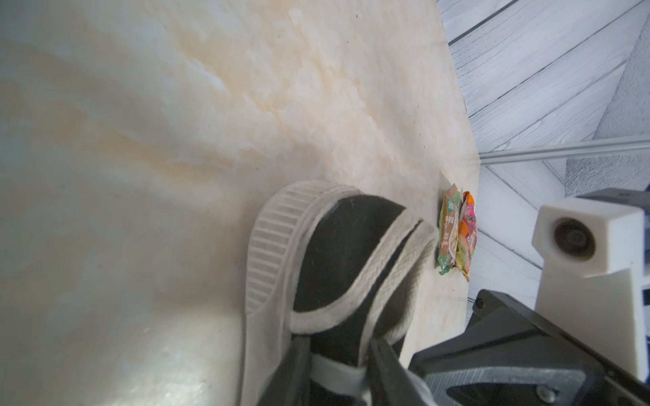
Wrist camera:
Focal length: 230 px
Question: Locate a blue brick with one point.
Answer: I'd need a view that shows the blue brick, and this one doesn't.

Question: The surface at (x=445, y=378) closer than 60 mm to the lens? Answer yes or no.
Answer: No.

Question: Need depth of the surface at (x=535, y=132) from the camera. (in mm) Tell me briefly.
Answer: The surface at (x=535, y=132) sits about 599 mm away.

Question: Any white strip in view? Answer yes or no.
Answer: Yes.

